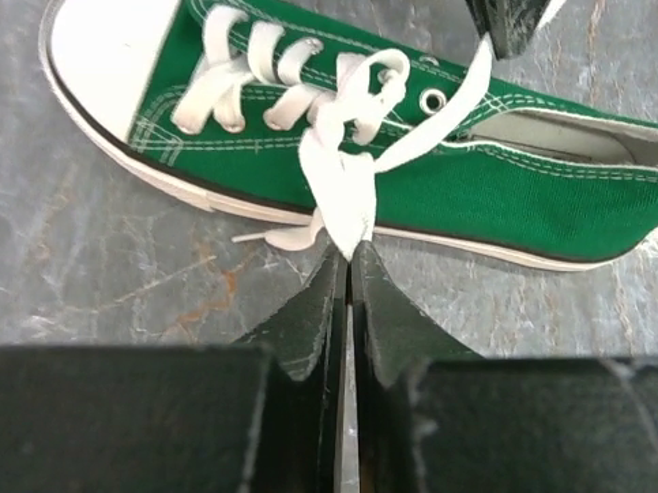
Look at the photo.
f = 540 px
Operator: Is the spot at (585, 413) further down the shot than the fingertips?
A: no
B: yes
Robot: B: yes
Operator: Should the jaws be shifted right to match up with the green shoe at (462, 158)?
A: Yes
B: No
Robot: A: Yes
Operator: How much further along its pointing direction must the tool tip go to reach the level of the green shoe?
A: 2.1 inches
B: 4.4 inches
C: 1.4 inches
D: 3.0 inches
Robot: A: 2.1 inches
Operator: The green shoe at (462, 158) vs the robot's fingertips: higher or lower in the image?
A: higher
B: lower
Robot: A: higher
